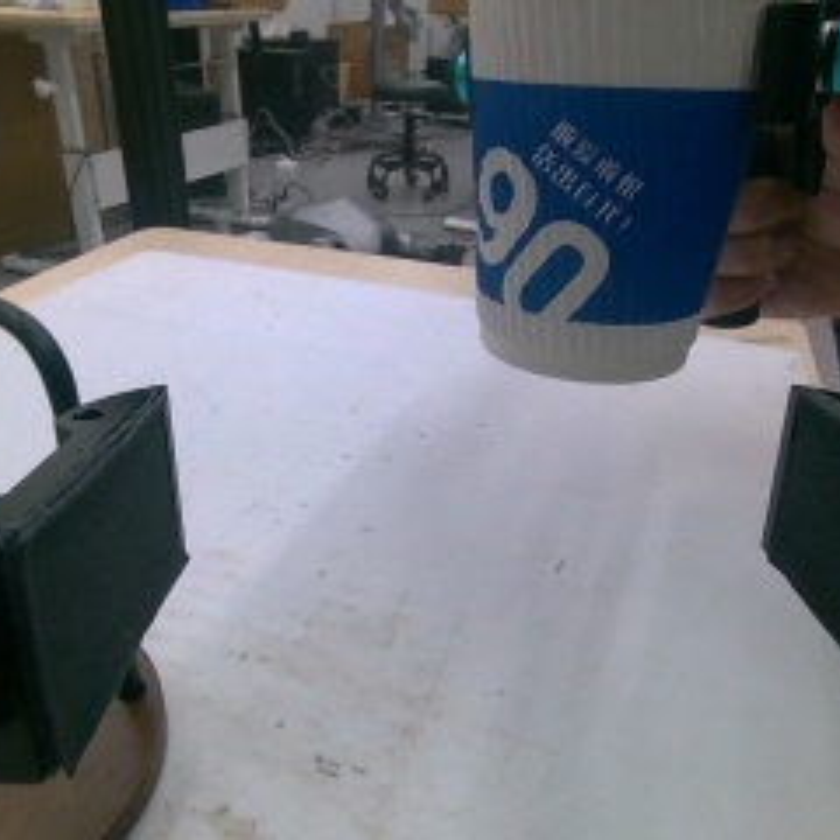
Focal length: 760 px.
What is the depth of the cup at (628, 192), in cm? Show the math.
True span ≈ 5.9 cm
Edge pixels: (477, 192), (736, 192)
Span in pixels = 736 − 477 = 259 px
Depth = focal length × true span ÷ span in pixels = 760 × 5.9 ÷ 259 = 17.3 cm
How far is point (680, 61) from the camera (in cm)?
15.2
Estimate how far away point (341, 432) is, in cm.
38.5
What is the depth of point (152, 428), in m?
0.090
